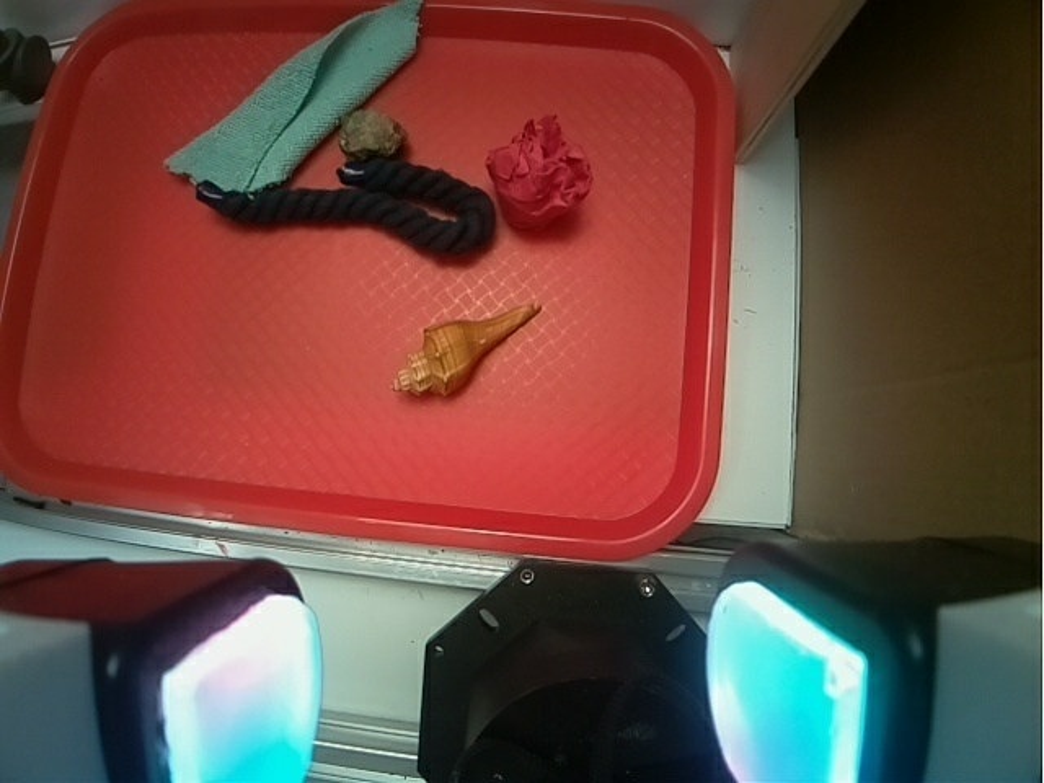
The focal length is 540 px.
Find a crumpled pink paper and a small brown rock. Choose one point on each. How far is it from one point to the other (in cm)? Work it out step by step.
Crumpled pink paper: at (537, 170), depth ≈ 25.9 cm
Small brown rock: at (372, 132), depth ≈ 28.3 cm
Offset in the image plane ≈ 9.2 cm
Depth offset = 28.3 - 25.9 = 2.4 cm
Total distance = √(offset in the image plane² + depth offset²) = √(9.2² + 2.4²) = 9.5 cm
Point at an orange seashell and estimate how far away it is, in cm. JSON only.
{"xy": [462, 348], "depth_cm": 27.3}
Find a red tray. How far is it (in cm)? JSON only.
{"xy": [98, 406], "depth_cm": 29.9}
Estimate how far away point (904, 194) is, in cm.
22.0
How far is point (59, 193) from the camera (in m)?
0.312
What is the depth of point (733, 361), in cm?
29.2
